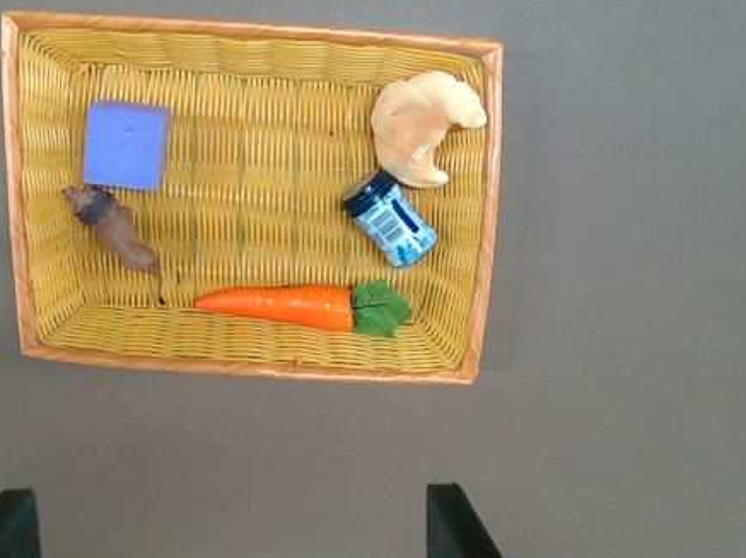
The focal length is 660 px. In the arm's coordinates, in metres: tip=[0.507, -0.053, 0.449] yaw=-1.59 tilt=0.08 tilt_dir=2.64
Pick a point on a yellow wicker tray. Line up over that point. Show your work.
Yellow wicker tray: pixel (33, 185)
Going straight down, the gripper lands at: (280, 229)
Gap right in the image ≈ -0.200 m
Gap up in the image ≈ 0.048 m
Image right, in the arm's axes = (cos(yaw), sin(yaw)) = (cos(-1.59), sin(-1.59)) = (-0.019, -1.000)
Image up, in the arm's axes = (-sin(yaw), cos(yaw)) = (1.000, -0.019)
Move = gap right × image right + gap up × image up = -0.200 × (-0.019, -1.000) + 0.048 × (1.000, -0.019) = (0.052, 0.199) m
Target = tip + move = (0.507, -0.053) + (0.052, 0.199) = (0.559, 0.146) m
Length of the move = √(0.052² + 0.199²) = 0.206 m
Lined up to begin with (within 0.02 m)? 0.206 ≥ 0.02, so no
